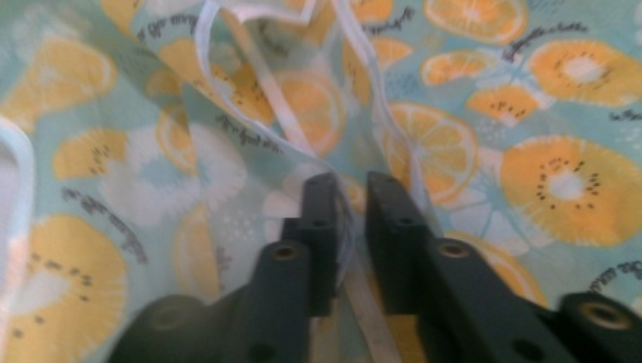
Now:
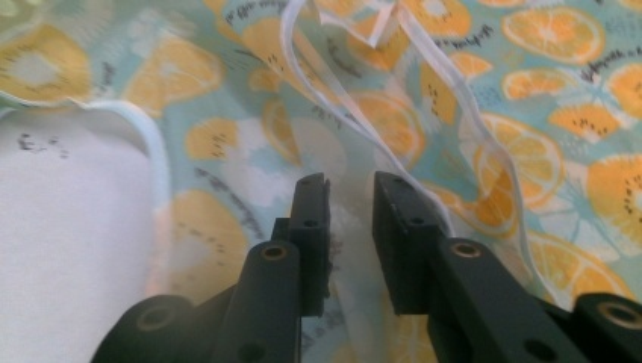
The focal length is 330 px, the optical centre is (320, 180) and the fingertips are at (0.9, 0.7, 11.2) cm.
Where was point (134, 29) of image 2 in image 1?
[20, 32]
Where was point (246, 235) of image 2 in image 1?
[125, 260]
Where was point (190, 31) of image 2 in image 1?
[81, 30]
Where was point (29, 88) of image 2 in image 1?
out of view
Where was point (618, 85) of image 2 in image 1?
[538, 64]
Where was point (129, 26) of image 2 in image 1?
[16, 29]
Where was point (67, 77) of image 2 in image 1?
out of view
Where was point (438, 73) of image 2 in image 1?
[360, 59]
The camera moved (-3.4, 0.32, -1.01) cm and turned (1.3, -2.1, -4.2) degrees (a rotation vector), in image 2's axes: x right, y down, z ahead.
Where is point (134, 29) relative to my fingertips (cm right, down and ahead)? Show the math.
In image 1: (20, 32)
Lens distortion: small
With the camera's turn undone = (20, 32) rotated by (-1.3, 2.1, 4.2) degrees = (55, 25)
Shift in x = 55 - 134 = -79 px
Pixels from centre = 55 - 320 = -265 px
Depth = (focal length * move right - pixels from centre * move ahead) / shift = (330 * (-3.4) - (-265) * (-1.01)) / (-79) = (-1122 - 267.65) / (-79) = -1389.65 / (-79) = 17.6 cm
Right of the camera ≈ -10.0 cm
Down from the camera ≈ -8.2 cm
Offset = (right, down, depth) - fingertips = (-10.0, -8.2, 17.6) - (0.9, 0.7, 11.2) = (-10.9, -8.9, 6.4) cm
If I closed now, would that point be between the fingertips? no
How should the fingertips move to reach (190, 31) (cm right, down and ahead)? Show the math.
In image 1: (81, 30)
Lens distortion: small
With the camera's turn undone = (81, 30) rotated by (-1.3, 2.1, 4.2) degrees = (112, 26)
Shift in x = 112 - 190 = -78 px
Pixels from centre = 112 - 320 = -208 px
Depth = (focal length * move right - pixels from centre * move ahead) / shift = (330 * (-3.4) - (-208) * (-1.01)) / (-78) = (-1122 - 210.08) / (-78) = -1332.08 / (-78) = 17.1 cm
Right of the camera ≈ -6.8 cm
Down from the camera ≈ -7.9 cm
Offset = (right, down, depth) - fingertips = (-6.8, -7.9, 17.1) - (0.9, 0.7, 11.2) = (-7.7, -8.6, 5.9) cm
If I closed now, would that point be between the fingertips? no
